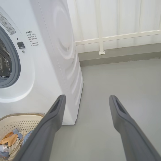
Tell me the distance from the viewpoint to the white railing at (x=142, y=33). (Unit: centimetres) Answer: 113.4 cm
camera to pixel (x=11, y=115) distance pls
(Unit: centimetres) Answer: 59.3 cm
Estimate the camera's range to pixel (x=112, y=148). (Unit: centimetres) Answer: 46.9 cm
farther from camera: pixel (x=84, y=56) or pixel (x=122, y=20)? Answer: pixel (x=84, y=56)
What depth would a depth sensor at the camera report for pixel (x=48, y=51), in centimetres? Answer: 39.2 cm
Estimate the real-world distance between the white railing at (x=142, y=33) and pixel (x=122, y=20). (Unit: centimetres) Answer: 24.6 cm
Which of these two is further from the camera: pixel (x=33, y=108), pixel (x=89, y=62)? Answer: pixel (x=89, y=62)
